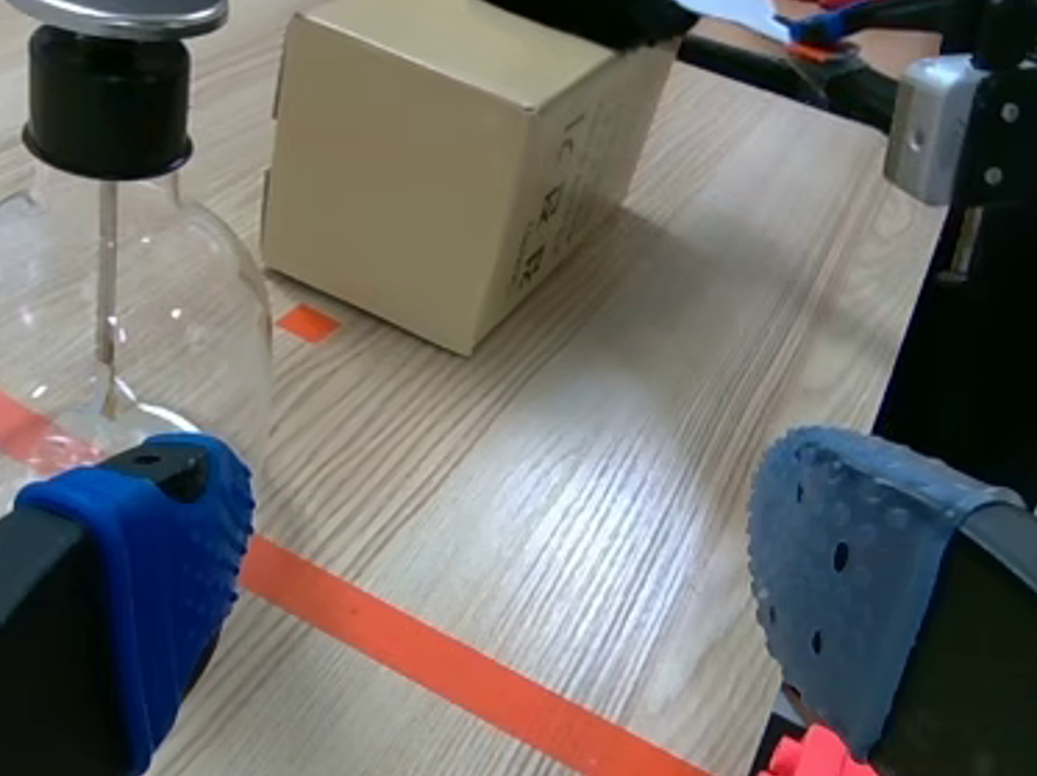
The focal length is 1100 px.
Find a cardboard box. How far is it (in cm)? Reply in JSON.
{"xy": [457, 137], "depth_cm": 37.1}
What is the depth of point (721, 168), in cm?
59.7
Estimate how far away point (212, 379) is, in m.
0.292
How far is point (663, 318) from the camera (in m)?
0.467
